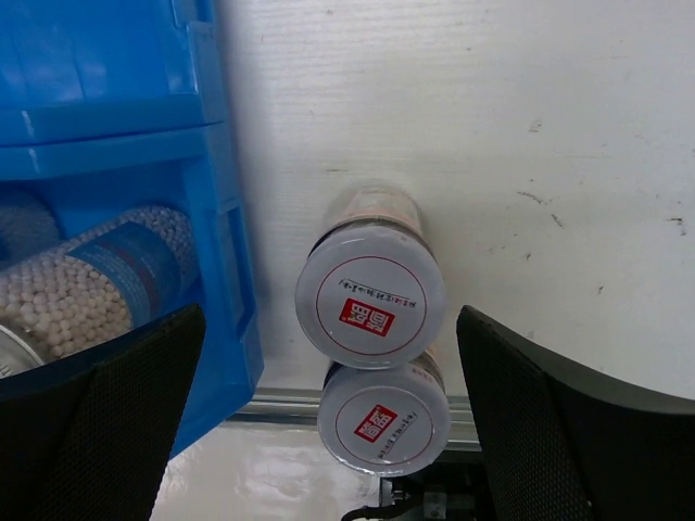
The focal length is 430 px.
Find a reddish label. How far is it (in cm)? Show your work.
Location: (358, 314)
Edges: (344, 308), (390, 326)
Apparent size = √((390 - 344)² + (326 - 308)²) = 49 px
Actual size ≈ 2.0 cm
Depth = focal length · actual size / apparent size = 430 · 2.0 / 49 = 17.6 cm
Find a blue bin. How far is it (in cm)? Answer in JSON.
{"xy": [201, 187], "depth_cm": 19.8}
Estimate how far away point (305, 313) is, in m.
0.174
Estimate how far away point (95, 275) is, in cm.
17.3
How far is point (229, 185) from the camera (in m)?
0.215
